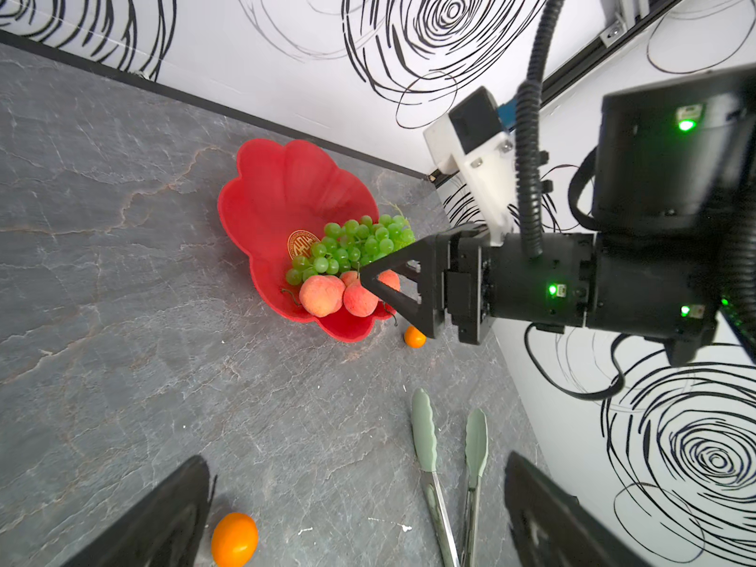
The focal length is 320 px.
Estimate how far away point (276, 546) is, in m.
0.273
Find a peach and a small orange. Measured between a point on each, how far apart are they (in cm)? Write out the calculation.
Peach: at (322, 290), depth ≈ 33.0 cm
Small orange: at (234, 542), depth ≈ 23.2 cm
Difference across the image ≈ 18.0 cm
Depth difference = 33.0 - 23.2 = 9.8 cm
Distance = √(difference across the image² + depth difference²) = √(18.0² + 9.8²) = 20.5 cm
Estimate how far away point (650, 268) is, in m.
0.167
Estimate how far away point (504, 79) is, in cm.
59.5
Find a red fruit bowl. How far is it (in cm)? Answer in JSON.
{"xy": [290, 192], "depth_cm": 42.4}
